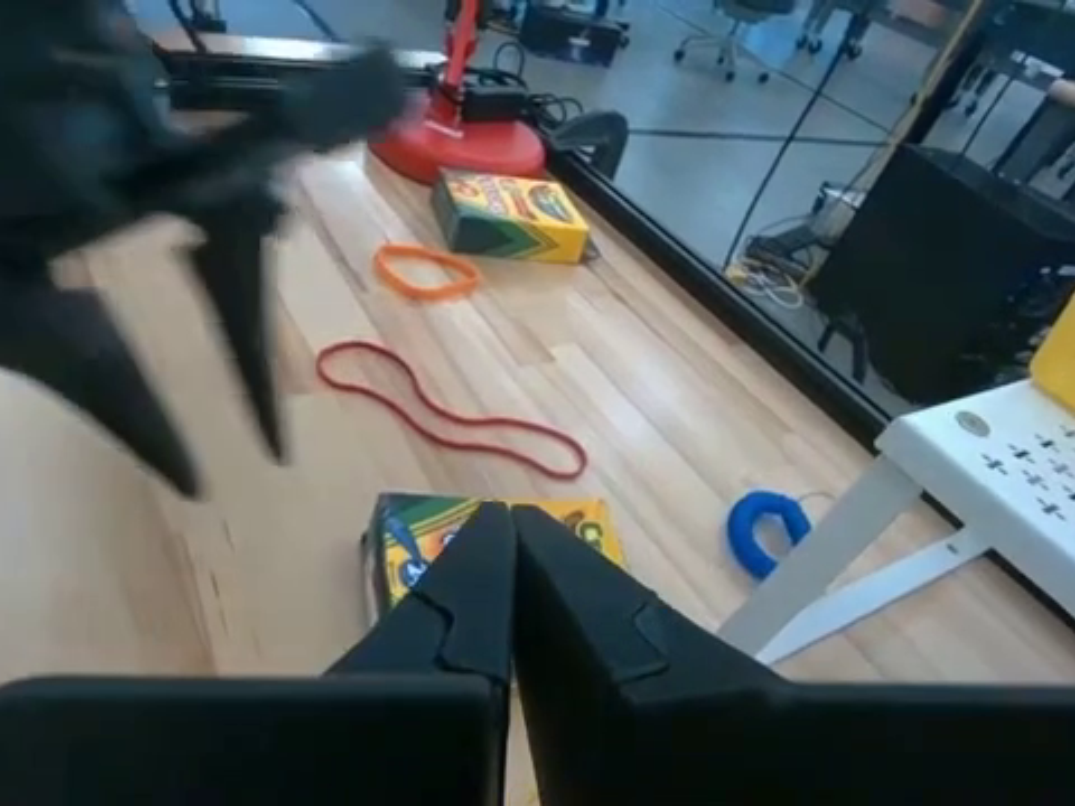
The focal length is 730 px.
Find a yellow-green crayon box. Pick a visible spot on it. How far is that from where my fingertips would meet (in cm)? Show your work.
Where the fingertips would meet: pixel (521, 530), depth: about 10.9 cm
Yellow-green crayon box: pixel (509, 216), depth: about 49.0 cm
Forward = object depth - fingertip depth = 49.0 - 10.9 = 38.1 cm
Right of the fingertips: about 2.9 cm
Down from the fingertips: about -14.8 cm
Distance = sqrt(forward^2 + right^2 + down^2) = sqrt(38.1^2 + 2.9^2 + (-14.8)^2) = 41.0 cm
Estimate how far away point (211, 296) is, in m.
0.198
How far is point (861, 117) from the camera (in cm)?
403.9
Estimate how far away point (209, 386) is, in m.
0.343
